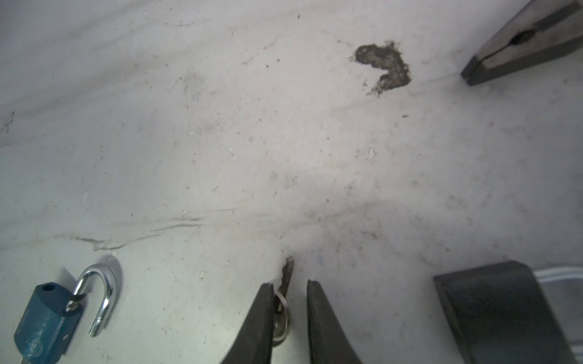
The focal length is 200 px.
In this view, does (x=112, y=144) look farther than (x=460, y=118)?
Yes

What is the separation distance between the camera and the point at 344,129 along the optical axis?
10.6 cm

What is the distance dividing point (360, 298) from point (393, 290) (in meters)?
0.014

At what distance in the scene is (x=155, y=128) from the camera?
0.485ft

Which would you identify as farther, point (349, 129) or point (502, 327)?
point (349, 129)

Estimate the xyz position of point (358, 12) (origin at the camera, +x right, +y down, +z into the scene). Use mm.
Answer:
(39, -86, 114)

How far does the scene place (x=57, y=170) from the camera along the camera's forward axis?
17.7cm

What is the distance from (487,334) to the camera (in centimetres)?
6.9

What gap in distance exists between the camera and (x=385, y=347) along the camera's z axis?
87 millimetres

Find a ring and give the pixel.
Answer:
[287,313]

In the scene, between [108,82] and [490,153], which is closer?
[490,153]

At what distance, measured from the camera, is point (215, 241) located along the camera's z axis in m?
0.119

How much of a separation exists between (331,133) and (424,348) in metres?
0.096

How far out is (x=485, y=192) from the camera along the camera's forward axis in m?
0.084

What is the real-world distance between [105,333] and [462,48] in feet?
0.835

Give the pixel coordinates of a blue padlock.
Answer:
(44, 321)

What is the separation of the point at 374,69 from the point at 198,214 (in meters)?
0.126

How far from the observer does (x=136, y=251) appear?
136 mm

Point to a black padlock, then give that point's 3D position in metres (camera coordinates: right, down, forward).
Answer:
[498, 315], at (0.071, 0.044, 0.069)

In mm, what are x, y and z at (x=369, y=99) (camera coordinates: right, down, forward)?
(41, -37, 105)
